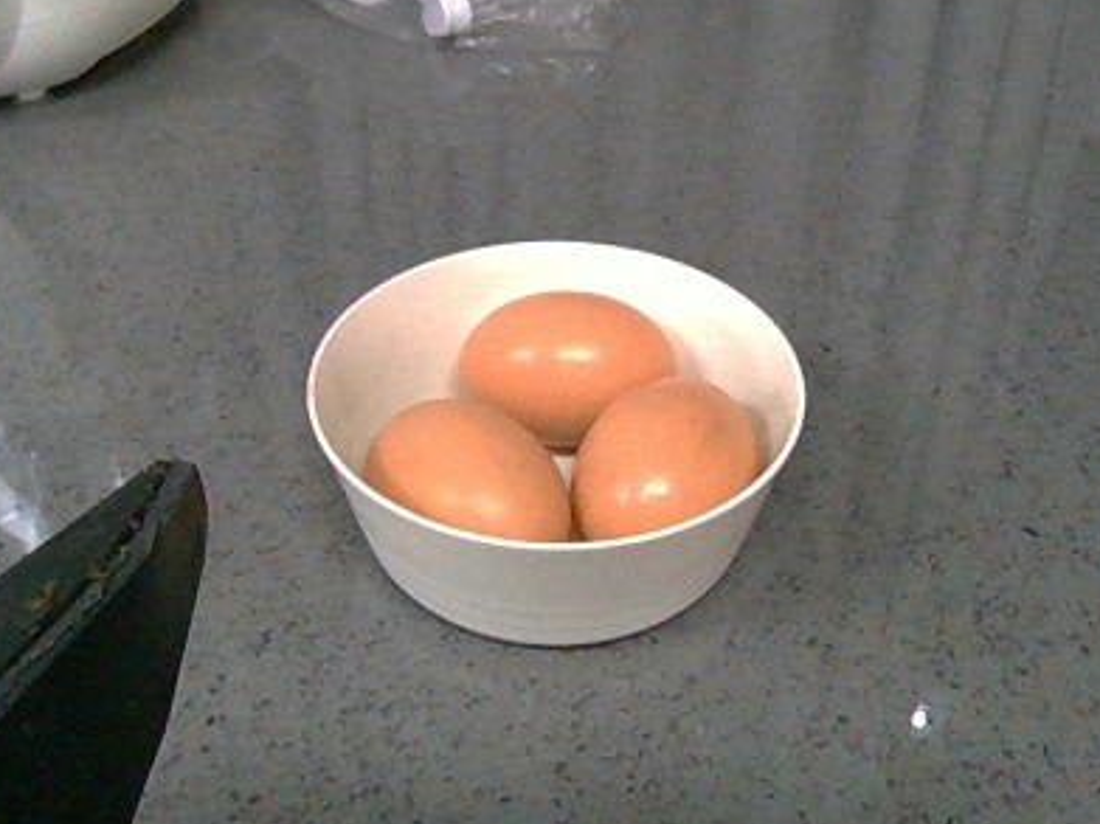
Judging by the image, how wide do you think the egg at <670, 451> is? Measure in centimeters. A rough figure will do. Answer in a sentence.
The width across the egg at <670, 451> works out to 4 centimeters.
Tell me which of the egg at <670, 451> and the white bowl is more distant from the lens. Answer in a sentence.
Of the pair the egg at <670, 451> and the white bowl, the one farther out is the white bowl.
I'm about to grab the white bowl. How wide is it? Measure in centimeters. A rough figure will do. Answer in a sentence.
To fit around the white bowl, the fingers should spread 11 centimeters.
